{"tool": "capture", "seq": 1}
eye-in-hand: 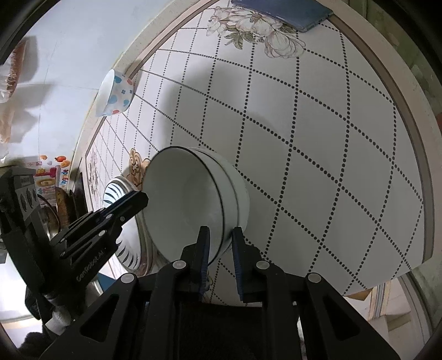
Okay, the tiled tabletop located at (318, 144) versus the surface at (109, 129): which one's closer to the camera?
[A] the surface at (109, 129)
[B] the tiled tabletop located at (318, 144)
[B] the tiled tabletop located at (318, 144)
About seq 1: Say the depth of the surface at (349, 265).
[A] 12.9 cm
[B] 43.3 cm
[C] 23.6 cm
[A] 12.9 cm
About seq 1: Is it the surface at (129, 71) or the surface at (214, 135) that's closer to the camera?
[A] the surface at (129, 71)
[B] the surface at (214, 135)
[B] the surface at (214, 135)
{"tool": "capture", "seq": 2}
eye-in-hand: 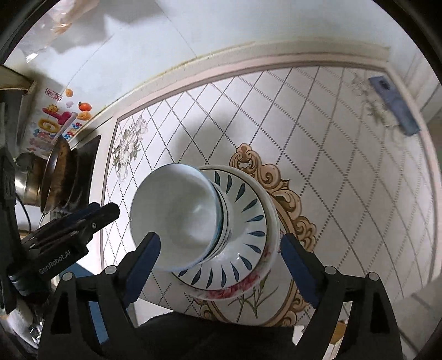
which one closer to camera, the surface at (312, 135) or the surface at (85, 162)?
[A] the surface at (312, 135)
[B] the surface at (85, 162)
[A] the surface at (312, 135)
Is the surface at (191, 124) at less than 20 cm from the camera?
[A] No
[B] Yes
[A] No
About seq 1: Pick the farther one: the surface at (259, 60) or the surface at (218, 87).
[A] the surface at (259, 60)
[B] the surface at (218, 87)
[B] the surface at (218, 87)
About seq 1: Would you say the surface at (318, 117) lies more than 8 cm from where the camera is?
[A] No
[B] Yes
[B] Yes
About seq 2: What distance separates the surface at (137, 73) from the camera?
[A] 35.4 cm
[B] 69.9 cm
[A] 35.4 cm
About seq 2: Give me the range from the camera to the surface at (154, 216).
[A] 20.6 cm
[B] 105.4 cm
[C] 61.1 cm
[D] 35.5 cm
[A] 20.6 cm
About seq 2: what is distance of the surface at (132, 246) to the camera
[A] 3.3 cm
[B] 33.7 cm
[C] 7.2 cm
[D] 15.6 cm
[B] 33.7 cm
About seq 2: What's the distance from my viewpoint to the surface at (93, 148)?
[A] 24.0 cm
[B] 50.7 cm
[B] 50.7 cm
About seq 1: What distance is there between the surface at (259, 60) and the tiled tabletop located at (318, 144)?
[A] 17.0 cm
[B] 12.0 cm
[B] 12.0 cm
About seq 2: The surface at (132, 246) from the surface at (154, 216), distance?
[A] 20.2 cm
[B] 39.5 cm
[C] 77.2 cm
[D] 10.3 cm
[A] 20.2 cm
